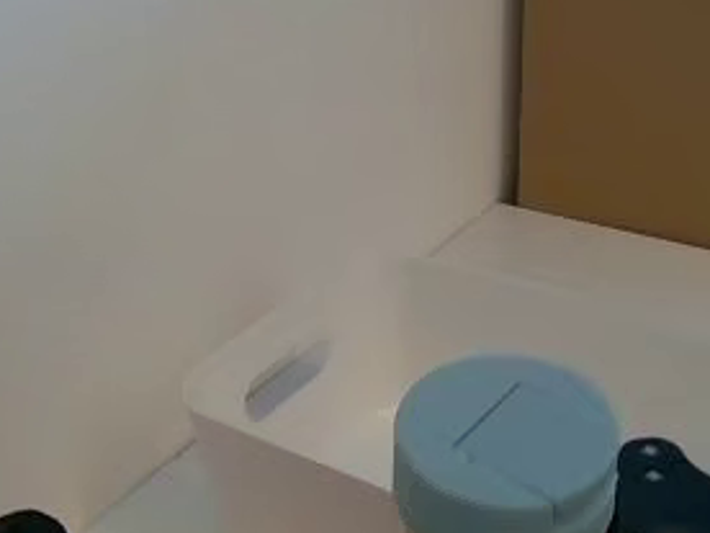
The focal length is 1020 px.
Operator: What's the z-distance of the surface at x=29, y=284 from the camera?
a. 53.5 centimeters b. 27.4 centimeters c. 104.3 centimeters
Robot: a. 53.5 centimeters
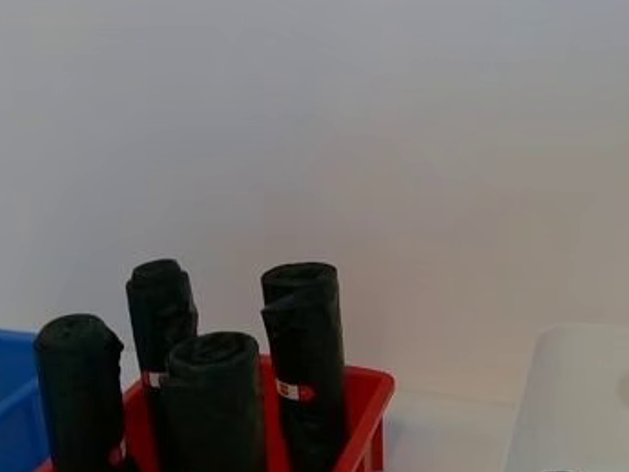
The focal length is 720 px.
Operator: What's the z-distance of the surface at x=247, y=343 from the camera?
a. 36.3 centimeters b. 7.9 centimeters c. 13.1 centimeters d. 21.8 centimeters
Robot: a. 36.3 centimeters
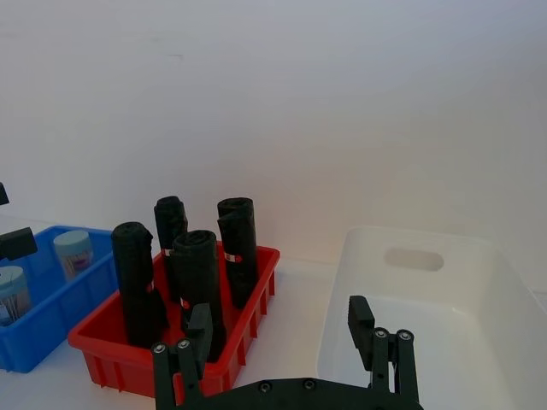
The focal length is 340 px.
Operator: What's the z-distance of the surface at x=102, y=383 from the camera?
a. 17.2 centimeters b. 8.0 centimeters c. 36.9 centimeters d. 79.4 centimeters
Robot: c. 36.9 centimeters
